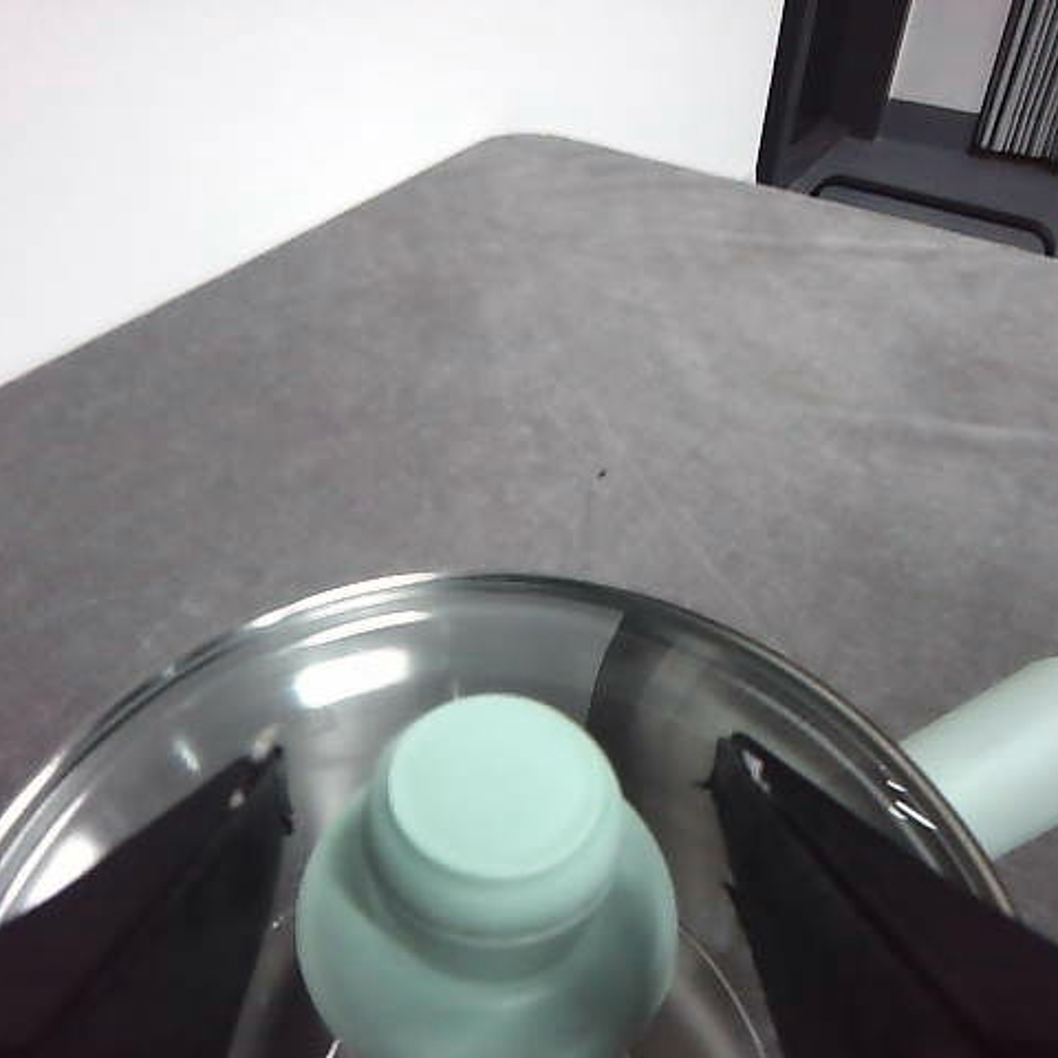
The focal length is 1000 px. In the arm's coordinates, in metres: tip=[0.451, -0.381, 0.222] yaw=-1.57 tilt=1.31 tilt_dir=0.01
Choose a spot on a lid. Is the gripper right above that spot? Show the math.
Lid: pixel (336, 671)
Spot straight below the gripper: (509, 770)
Error right in the image ≈ -0.035 m
Error up in the image ≈ 0.060 m
Image right, in the arm's axes = (cos(yaw), sin(yaw)) = (cos(-1.57), sin(-1.57)) = (0.001, -1.000)
Image up, in the arm's axes = (-sin(yaw), cos(yaw)) = (1.000, 0.001)
Move = error right × image right + error up × image up = -0.035 × (0.001, -1.000) + 0.060 × (1.000, 0.001) = (0.060, 0.035) m
Target = tip + move = (0.451, -0.381) + (0.060, 0.035) = (0.511, -0.346) m
Distance to move = √(0.060² + 0.035²) = 0.069 m
Lined up (within 0.02 m)? 0.069 ≥ 0.02, so no
